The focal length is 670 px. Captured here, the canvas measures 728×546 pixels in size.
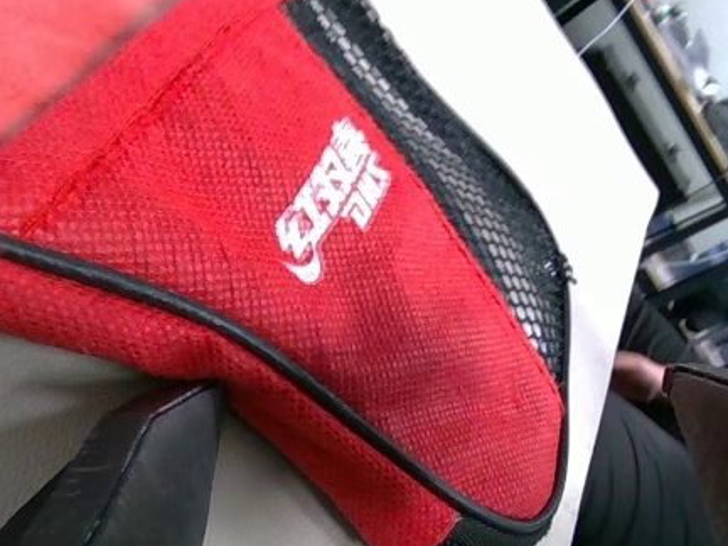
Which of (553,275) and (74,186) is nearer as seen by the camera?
(74,186)

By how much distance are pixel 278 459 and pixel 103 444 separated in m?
0.047

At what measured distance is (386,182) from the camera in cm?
14.1

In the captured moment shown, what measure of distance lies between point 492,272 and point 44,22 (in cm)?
11.0

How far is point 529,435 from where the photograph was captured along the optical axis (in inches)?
5.59

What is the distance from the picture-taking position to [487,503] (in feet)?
0.396

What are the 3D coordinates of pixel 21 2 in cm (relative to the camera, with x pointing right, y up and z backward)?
(-5.0, 3.9, -9.9)

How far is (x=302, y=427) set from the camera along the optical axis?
98 mm

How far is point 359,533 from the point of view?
115 mm

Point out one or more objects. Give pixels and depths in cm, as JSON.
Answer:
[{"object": "case", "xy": [395, 337], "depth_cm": 12.0}]

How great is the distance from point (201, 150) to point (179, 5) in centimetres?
3.1

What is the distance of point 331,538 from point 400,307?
4.4 cm

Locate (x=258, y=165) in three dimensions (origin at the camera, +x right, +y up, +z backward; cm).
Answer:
(-1.7, 1.7, -11.1)

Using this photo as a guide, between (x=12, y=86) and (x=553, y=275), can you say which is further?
(x=553, y=275)

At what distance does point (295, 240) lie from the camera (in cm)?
11.1

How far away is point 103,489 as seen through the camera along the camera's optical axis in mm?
64

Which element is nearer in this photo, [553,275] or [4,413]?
[4,413]

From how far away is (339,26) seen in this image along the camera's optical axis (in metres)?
0.169
